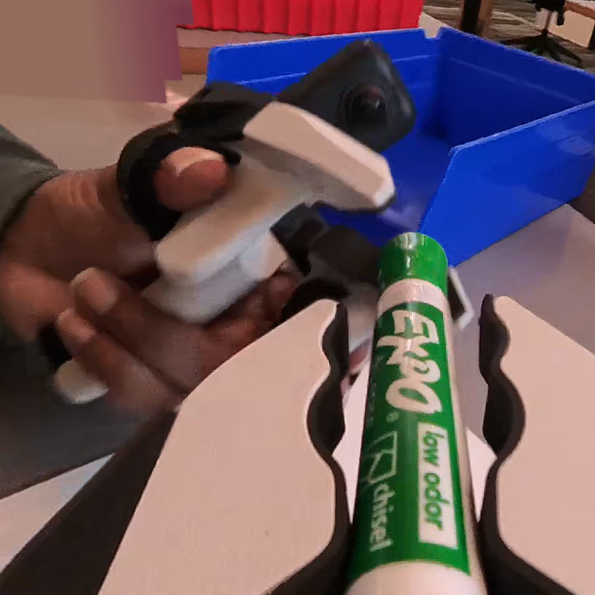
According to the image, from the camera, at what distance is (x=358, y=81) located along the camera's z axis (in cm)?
26.7

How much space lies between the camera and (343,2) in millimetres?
827

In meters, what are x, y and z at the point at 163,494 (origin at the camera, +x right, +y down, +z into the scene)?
(-0.017, 0.027, 0.083)

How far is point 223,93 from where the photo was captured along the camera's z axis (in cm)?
19.6

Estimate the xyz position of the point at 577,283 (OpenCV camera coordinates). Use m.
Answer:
(0.208, -0.011, 0.408)

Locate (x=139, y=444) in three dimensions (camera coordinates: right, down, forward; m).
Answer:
(-0.022, 0.022, 0.093)

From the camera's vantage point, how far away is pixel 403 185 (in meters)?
0.529

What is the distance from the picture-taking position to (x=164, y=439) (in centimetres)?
9.3

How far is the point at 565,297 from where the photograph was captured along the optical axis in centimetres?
39.1

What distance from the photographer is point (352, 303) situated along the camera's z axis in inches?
7.93

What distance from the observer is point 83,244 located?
0.791ft

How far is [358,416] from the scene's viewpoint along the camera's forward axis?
0.292 meters
